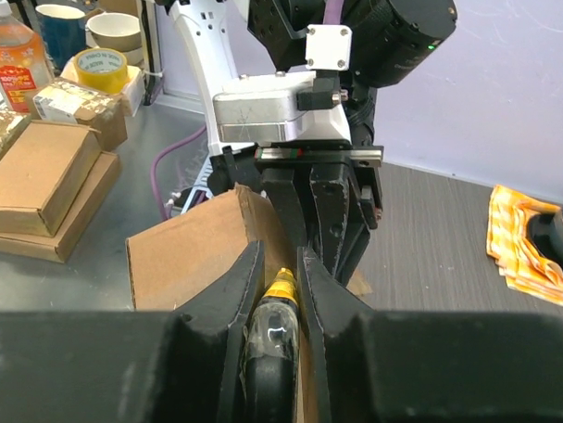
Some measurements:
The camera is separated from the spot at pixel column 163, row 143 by 70 cm.
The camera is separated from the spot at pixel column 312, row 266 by 11 cm.
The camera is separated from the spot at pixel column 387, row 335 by 3 cm.
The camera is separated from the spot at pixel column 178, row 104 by 79 cm.
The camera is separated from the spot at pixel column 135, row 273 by 26 cm.
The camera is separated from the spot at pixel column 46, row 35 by 72 cm.
